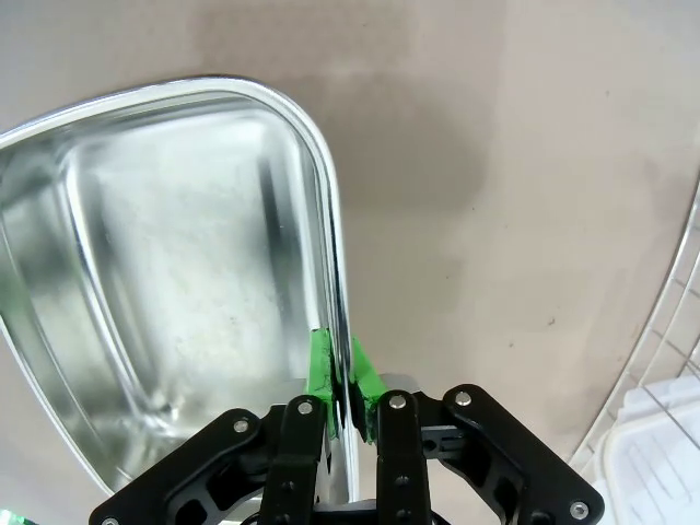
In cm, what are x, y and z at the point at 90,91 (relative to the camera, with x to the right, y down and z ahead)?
(-10.6, -7.1, 12.3)

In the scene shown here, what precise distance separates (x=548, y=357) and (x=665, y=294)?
0.324 ft

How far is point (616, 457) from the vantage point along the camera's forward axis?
0.183 m

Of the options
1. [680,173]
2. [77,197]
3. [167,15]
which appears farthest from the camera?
[680,173]

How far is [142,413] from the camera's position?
0.186m

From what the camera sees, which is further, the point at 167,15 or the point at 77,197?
the point at 77,197

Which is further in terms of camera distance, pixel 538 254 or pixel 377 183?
pixel 538 254

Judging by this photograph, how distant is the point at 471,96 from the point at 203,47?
10.6 centimetres

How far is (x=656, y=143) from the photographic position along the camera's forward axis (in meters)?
0.162

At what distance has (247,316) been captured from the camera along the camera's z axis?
169mm

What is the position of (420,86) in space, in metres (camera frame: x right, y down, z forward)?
(0.025, -0.070, 0.141)

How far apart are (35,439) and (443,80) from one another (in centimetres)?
31.6

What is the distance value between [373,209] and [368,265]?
2.4 cm

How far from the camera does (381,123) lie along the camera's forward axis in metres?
0.144

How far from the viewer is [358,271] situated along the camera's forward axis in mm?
166

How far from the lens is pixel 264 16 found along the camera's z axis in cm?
12.3

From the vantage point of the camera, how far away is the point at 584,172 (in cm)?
16.3

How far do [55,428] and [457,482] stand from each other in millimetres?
267

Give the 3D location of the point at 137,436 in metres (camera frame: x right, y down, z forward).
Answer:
(-0.122, 0.094, 0.186)

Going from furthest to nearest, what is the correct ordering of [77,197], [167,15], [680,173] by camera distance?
1. [680,173]
2. [77,197]
3. [167,15]

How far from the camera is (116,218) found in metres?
0.146

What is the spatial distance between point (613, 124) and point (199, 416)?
0.258 meters

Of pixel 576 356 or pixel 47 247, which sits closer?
pixel 47 247
